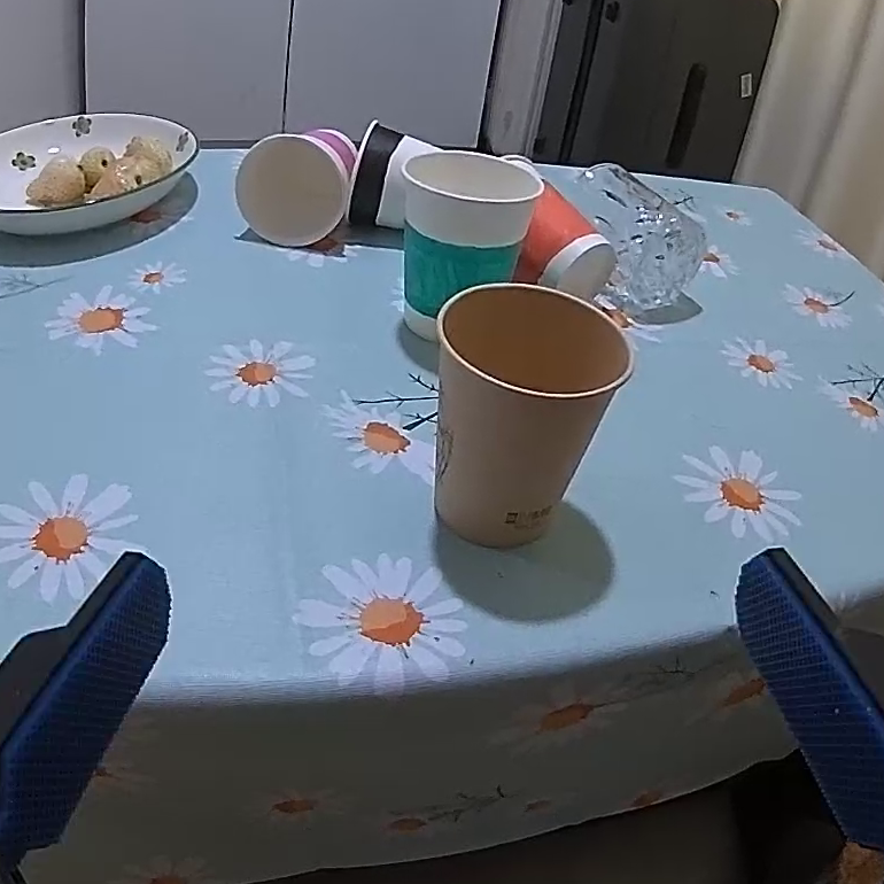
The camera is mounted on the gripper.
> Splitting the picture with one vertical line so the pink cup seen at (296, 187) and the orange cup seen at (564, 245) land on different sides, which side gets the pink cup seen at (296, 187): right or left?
Left.
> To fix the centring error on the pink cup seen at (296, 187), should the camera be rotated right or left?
Left.
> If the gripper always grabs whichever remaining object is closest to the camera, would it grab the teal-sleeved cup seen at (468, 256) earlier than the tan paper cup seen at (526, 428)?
No.
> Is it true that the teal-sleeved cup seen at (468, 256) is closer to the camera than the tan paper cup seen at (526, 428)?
No.
